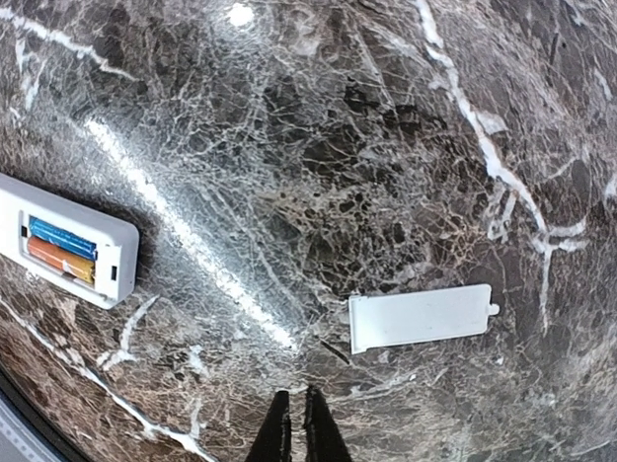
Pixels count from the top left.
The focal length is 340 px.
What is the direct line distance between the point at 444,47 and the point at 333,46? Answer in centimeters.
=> About 4.3 centimeters, straight-line.
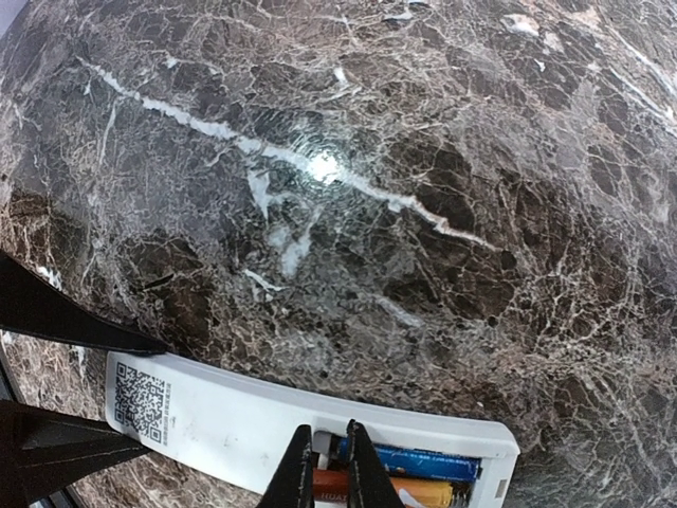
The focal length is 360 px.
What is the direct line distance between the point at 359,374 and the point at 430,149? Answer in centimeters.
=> About 8.1 centimeters, straight-line.
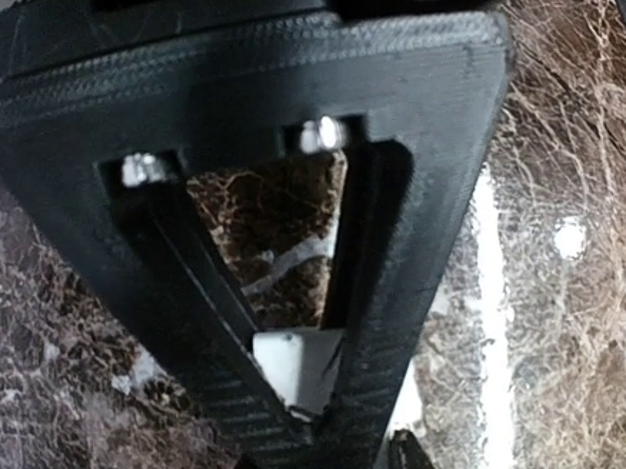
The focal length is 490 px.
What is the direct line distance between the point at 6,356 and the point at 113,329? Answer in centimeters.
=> About 3.9 centimeters, straight-line.
